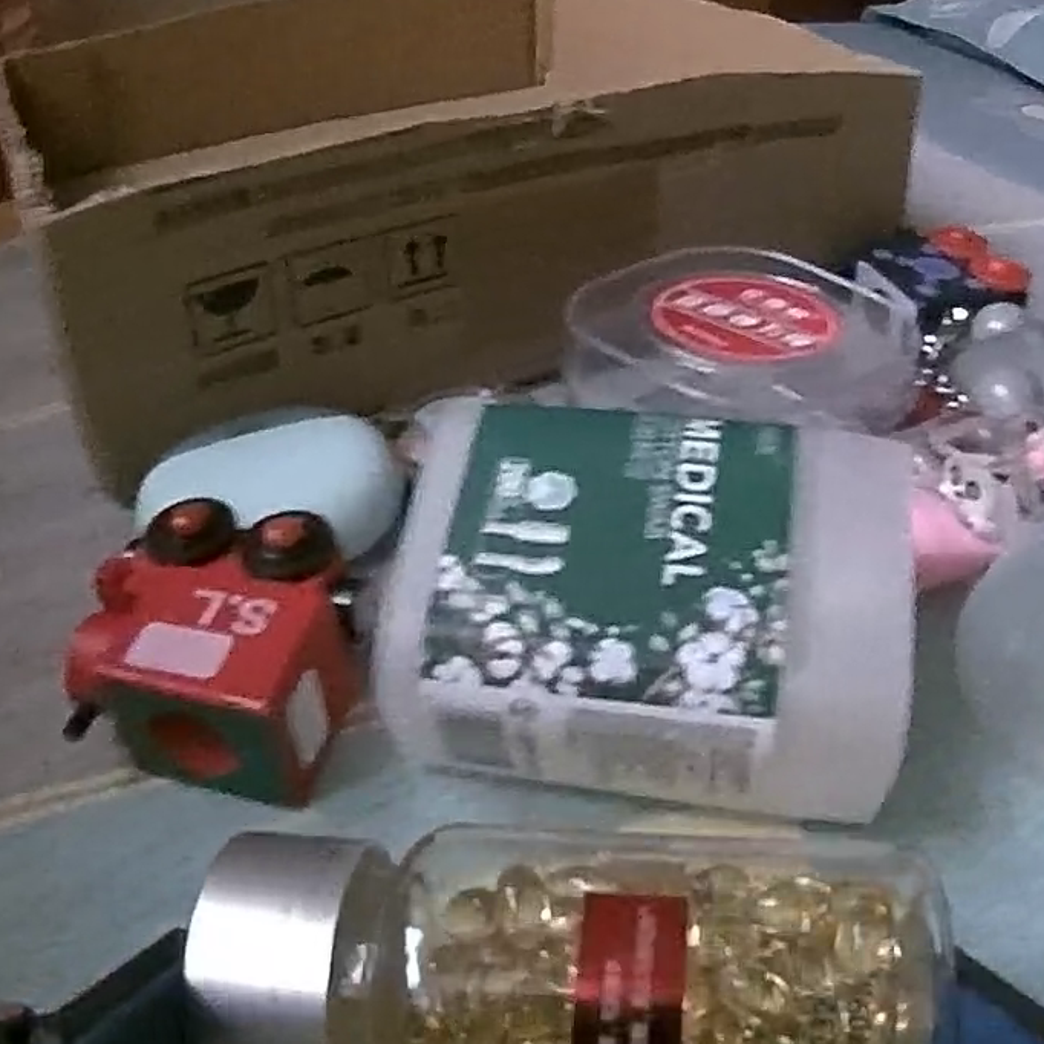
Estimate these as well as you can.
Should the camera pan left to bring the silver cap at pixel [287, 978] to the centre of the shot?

yes

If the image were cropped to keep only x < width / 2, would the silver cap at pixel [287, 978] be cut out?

no

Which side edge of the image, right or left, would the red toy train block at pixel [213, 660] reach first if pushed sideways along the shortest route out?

left

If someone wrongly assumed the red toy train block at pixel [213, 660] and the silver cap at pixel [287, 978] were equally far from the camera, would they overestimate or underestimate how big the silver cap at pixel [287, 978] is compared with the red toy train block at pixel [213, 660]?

overestimate

